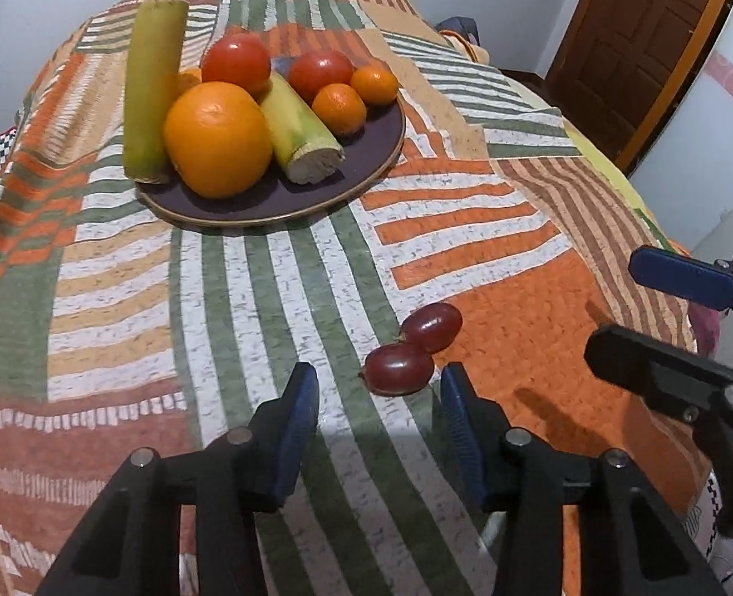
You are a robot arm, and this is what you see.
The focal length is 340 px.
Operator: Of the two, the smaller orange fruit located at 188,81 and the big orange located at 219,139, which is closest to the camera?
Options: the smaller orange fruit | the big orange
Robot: the big orange
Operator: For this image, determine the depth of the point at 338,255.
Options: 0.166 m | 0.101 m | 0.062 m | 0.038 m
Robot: 0.166 m
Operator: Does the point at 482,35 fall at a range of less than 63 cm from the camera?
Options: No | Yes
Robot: No
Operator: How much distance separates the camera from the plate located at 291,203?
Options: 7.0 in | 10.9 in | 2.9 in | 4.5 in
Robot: 7.0 in
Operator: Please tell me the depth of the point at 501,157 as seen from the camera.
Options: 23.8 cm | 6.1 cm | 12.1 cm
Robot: 23.8 cm
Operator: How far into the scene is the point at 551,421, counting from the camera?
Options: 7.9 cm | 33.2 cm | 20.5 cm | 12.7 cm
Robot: 12.7 cm
